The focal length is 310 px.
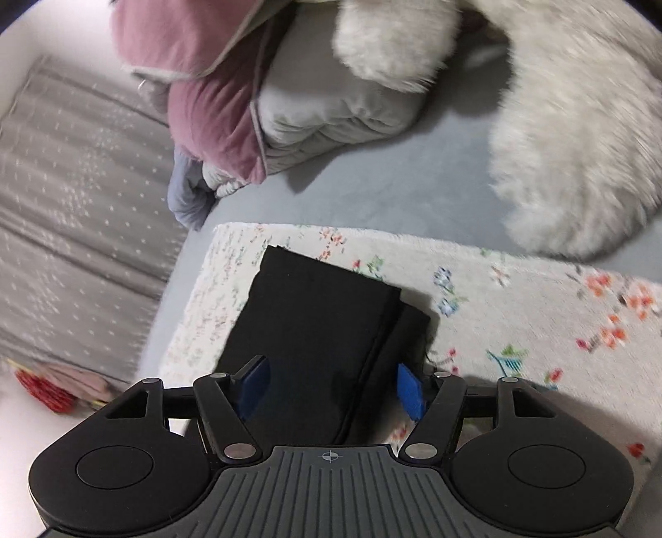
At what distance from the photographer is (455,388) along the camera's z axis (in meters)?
0.085

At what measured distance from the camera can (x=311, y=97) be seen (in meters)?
0.198

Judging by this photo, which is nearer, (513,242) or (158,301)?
(513,242)

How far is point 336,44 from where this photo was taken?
15.3 centimetres

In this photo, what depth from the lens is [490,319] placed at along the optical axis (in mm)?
116

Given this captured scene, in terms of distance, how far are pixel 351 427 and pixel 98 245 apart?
2423 mm

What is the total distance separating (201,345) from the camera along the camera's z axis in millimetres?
424

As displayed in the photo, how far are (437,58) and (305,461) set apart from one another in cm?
18.3

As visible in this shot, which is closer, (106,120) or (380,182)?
(380,182)

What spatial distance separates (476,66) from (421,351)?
21.2 cm

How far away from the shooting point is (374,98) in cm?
17.8

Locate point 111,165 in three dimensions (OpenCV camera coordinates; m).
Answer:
(-1.634, -0.895, 1.698)

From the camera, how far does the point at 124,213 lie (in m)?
1.845

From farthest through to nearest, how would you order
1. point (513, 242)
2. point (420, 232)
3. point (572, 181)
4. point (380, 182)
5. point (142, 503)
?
point (380, 182) > point (420, 232) > point (513, 242) > point (572, 181) > point (142, 503)

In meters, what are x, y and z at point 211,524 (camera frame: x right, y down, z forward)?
(-0.020, 0.037, 0.035)

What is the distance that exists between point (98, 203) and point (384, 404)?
2.449 m

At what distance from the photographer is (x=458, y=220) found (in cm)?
14.8

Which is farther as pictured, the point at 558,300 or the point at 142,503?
the point at 558,300

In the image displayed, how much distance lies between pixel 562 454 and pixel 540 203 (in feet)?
0.277

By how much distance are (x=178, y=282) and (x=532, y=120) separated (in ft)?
3.519

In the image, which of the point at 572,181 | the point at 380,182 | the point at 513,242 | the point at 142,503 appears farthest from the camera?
the point at 380,182

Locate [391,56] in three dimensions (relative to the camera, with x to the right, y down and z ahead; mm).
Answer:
(31, -124, 131)

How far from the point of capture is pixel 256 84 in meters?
0.258
